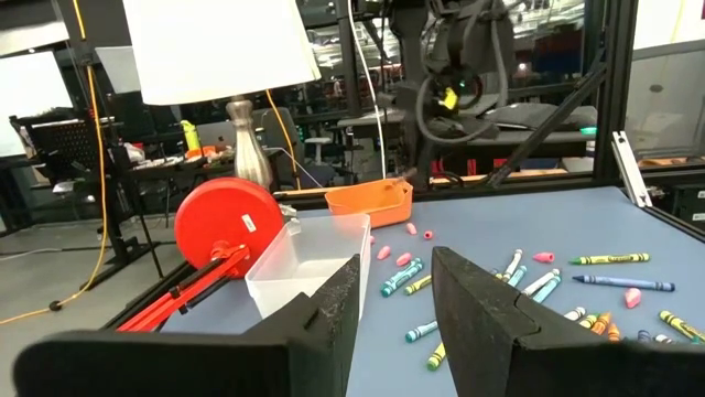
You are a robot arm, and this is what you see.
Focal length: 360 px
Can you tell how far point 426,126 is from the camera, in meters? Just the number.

0.504

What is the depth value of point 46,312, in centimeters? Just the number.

225.4

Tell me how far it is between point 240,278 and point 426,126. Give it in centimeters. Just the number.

34.8

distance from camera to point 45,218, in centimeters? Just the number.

384.6

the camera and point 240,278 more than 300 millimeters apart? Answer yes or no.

yes

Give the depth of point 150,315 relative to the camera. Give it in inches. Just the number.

14.0

